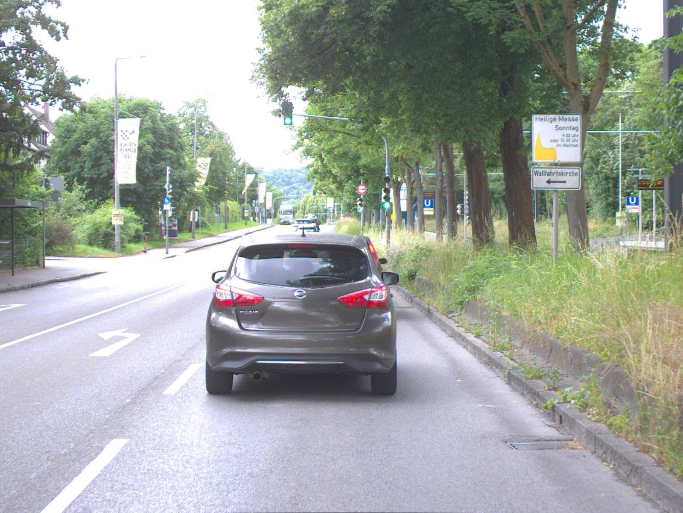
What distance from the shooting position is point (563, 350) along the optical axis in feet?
48.8

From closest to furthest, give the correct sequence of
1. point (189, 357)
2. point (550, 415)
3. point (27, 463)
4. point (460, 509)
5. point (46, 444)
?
point (460, 509), point (27, 463), point (46, 444), point (550, 415), point (189, 357)

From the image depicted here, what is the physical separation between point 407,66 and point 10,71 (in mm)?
15564

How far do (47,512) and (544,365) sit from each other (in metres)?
7.91

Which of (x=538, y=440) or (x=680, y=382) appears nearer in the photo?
(x=680, y=382)

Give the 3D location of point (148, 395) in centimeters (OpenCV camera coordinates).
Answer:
(-177, 127, 1346)

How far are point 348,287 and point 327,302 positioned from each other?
0.25m

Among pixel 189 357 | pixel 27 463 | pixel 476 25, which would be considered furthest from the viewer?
pixel 476 25

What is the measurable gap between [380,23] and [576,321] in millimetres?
17316

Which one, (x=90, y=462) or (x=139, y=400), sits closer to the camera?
(x=90, y=462)

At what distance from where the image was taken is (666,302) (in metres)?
13.1

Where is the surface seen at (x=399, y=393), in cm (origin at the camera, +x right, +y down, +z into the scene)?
(52, 121, 1303)

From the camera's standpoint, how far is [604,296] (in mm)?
13706

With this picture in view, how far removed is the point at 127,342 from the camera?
1949 centimetres

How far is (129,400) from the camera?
42.9 feet

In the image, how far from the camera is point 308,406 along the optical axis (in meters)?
12.8

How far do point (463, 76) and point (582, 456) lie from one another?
81.1 ft

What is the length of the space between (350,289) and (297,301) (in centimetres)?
49

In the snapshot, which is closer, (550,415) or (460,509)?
(460,509)

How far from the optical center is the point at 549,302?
16.7 meters

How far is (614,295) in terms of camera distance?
1319cm

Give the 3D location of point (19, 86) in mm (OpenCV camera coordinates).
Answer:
(-10159, -5315, 46083)

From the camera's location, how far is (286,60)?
3208cm
